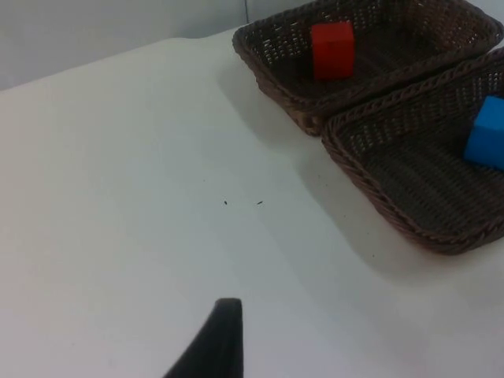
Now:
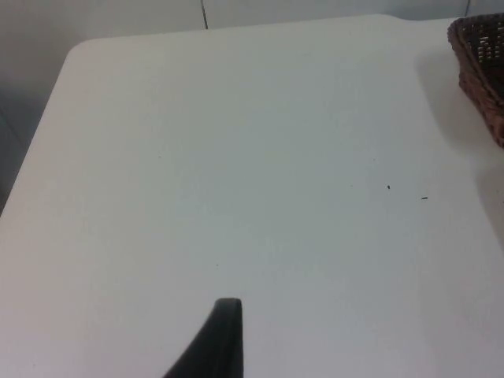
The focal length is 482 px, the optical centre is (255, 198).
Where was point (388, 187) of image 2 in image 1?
[225, 202]
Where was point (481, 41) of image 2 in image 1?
[265, 44]
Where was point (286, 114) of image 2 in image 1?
[103, 160]
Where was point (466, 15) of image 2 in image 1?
[247, 22]
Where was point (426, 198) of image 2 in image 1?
[261, 202]
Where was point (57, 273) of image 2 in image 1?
out of view
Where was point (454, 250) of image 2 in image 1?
[299, 243]
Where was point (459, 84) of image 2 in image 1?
[259, 89]
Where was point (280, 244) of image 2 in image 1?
[135, 296]
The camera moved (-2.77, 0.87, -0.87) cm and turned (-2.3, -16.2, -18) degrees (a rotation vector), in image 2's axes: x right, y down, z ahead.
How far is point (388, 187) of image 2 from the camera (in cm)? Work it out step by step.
Same point in image 1: (225, 202)
Lens distortion: small
With the camera's turn undone = (225, 202) rotated by (2.3, 16.2, 18) degrees = (364, 195)
Shift in x = 364 − 388 = -24 px
Pixels from centre = 364 − 255 = 109 px
Depth = (focal length × move right − pixels from centre × move ahead) ÷ shift = (482 × (-2.77) − 109 × (-0.87)) ÷ (-24) = (-1335.14 − (-94.83)) ÷ (-24) = -1240.31 ÷ (-24) = 51.7 cm
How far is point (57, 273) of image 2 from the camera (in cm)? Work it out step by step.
Same point in image 1: out of view, so can't triangulate
Estimated depth ≈ 47.9 cm
